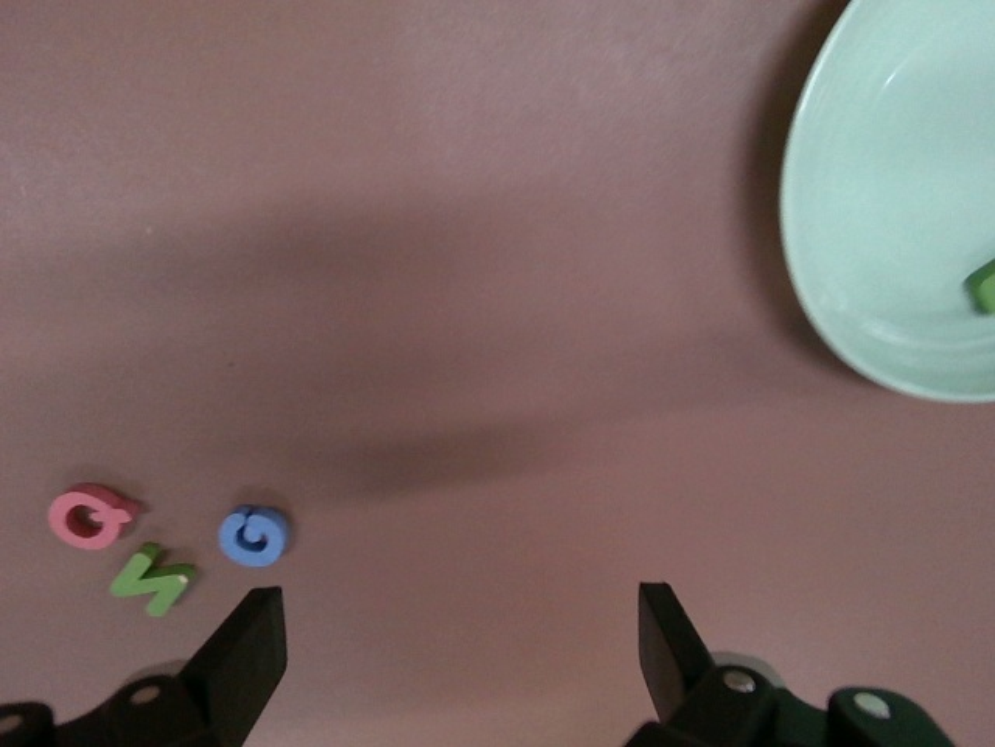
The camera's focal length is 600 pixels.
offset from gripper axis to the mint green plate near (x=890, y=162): Right by 6.8 in; up by 5.4 in.
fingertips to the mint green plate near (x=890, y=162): 9.5 in.
